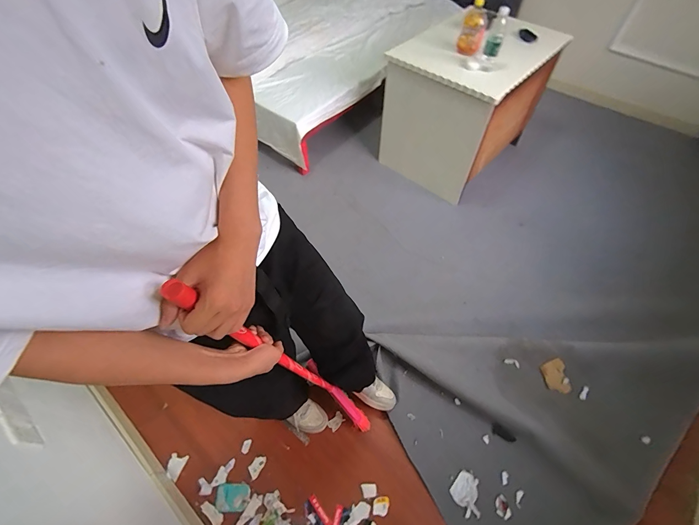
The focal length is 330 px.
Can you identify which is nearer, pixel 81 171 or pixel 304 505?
pixel 81 171

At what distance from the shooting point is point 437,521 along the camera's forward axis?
3.385 feet

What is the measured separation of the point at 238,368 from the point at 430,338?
39.18 inches

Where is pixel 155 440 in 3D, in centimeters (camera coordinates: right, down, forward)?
(-67.7, 62.1, 115.2)

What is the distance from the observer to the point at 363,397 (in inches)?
46.87

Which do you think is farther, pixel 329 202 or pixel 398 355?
pixel 329 202

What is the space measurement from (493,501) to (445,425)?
24.9 cm

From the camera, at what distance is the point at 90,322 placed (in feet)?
0.983

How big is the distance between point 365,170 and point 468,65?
0.732 meters

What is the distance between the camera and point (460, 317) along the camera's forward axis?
4.636 ft

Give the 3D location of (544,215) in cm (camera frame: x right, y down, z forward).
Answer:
(113.6, -27.2, 192.8)

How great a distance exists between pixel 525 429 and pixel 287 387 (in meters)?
0.842

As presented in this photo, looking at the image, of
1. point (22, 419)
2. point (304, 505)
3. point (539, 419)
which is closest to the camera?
point (22, 419)

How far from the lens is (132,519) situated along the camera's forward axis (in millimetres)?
785

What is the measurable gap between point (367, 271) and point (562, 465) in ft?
3.392

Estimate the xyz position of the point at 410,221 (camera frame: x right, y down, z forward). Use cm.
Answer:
(32.4, -21.9, 176.1)

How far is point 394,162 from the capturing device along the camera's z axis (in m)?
1.890

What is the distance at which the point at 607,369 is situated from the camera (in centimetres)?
124.8

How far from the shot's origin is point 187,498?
1059 millimetres

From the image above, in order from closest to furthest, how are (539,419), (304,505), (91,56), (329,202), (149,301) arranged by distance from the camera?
(91,56) → (149,301) → (304,505) → (539,419) → (329,202)

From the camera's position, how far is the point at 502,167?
2.006 metres

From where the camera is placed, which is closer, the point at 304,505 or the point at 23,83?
the point at 23,83

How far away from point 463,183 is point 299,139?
2.817ft
